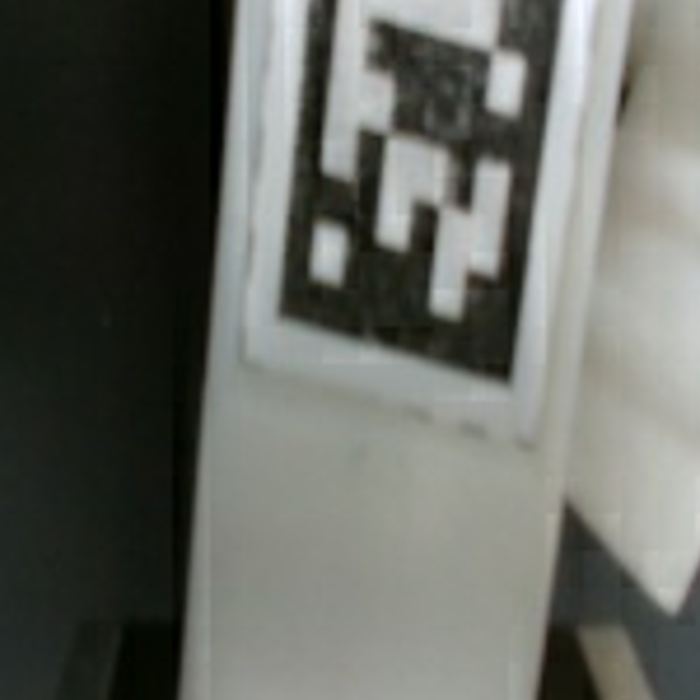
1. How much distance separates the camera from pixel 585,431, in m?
Looks like 0.073 m.
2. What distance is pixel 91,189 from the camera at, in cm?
Approximately 8.5 cm.
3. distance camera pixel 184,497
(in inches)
That's 3.6 in.
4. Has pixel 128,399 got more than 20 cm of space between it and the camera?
no
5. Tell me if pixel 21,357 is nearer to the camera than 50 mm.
no
